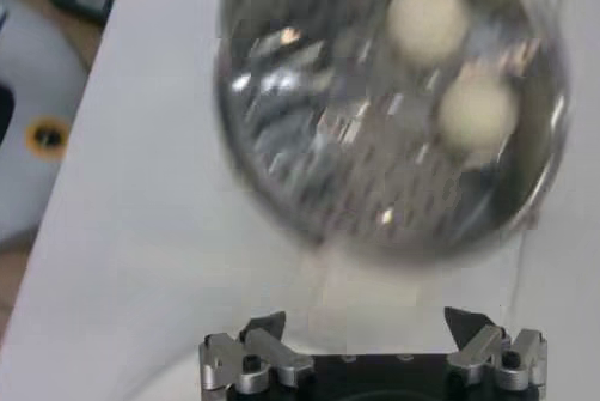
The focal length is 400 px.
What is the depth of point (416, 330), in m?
0.523
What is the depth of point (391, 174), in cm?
36.3
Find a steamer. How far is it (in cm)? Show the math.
Pixel: (324, 156)
Opposite edges: (224, 131), (565, 131)
Span in pixels = 565 - 224 = 341 px
Actual span ≈ 28.9 cm
Distance = focal length · actual span / span in pixels = 400 · 28.9 / 341 = 33.9 cm
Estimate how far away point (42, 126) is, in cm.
82.0
